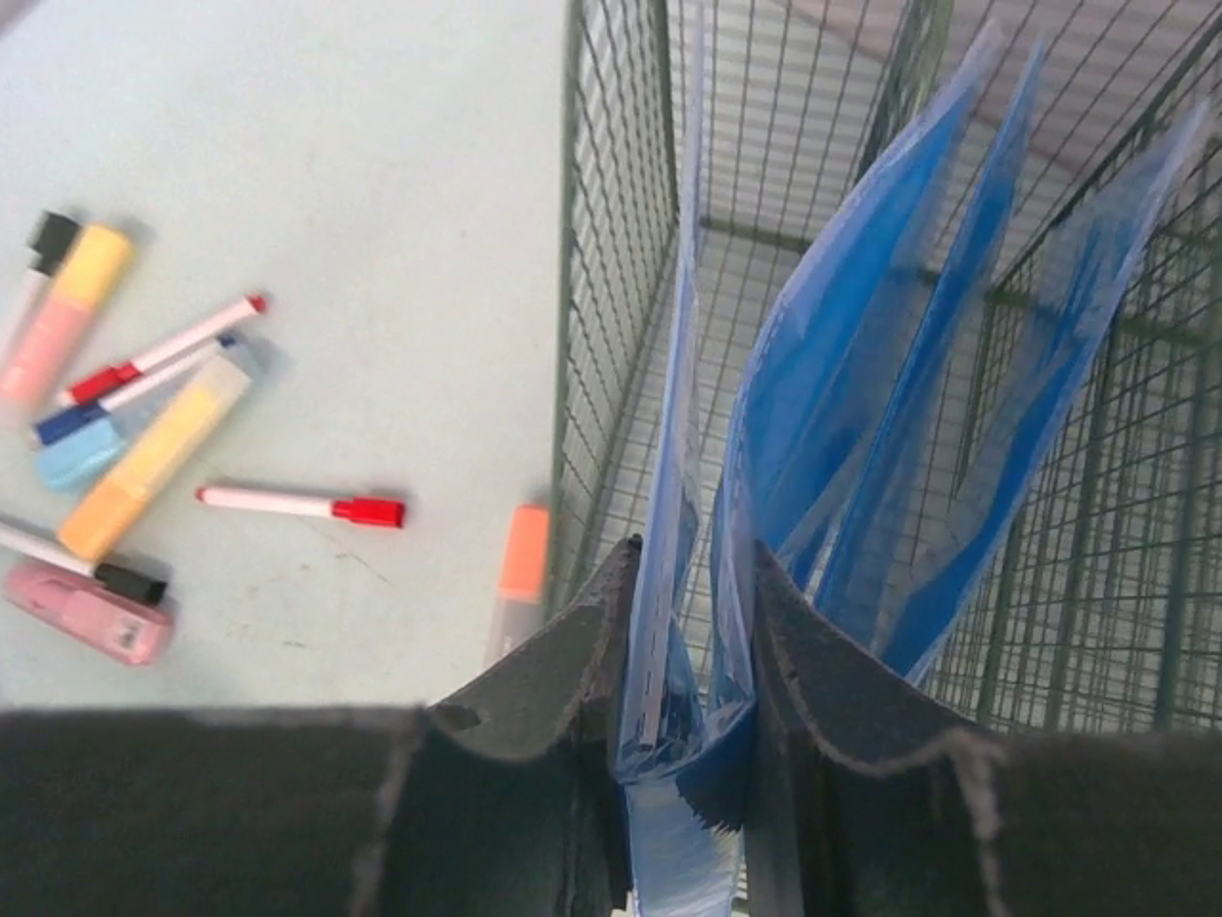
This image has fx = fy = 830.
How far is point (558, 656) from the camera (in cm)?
9.0
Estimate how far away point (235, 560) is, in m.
0.411
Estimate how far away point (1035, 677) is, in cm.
39.4
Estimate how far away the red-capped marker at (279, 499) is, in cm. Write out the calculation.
True span ≈ 10.8 cm
Edges: (198, 489), (404, 515)
Span in the image = √((404 − 198)² + (515 − 489)²) = 208 px
Depth = focal length × true span ÷ span in the image = 830 × 10.8 ÷ 208 = 43.1 cm
